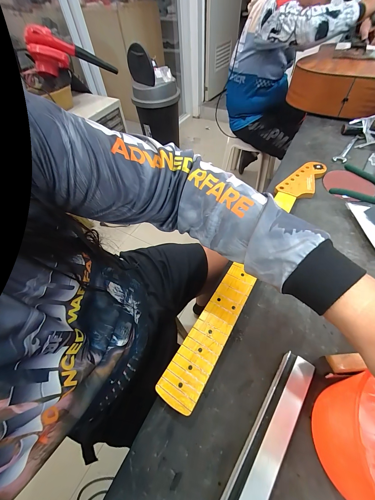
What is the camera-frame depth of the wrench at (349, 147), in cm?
63.6
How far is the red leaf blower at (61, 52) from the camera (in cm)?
101.9
